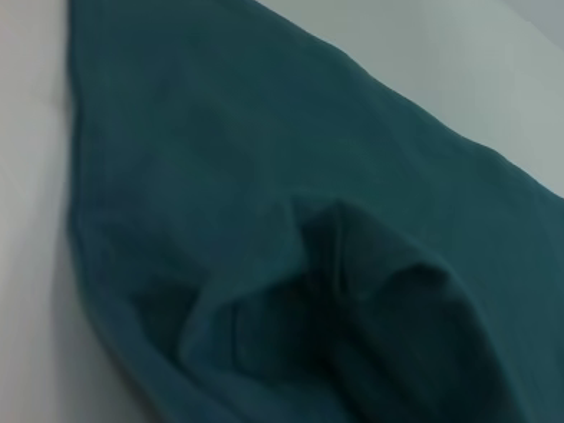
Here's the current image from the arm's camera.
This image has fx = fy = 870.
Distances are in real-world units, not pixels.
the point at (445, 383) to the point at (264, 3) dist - 290 mm
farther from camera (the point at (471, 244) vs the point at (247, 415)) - the point at (471, 244)
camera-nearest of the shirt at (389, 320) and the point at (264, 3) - the shirt at (389, 320)
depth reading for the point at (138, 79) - 369 mm
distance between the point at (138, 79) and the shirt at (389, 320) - 148 mm
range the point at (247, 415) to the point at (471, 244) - 248 mm
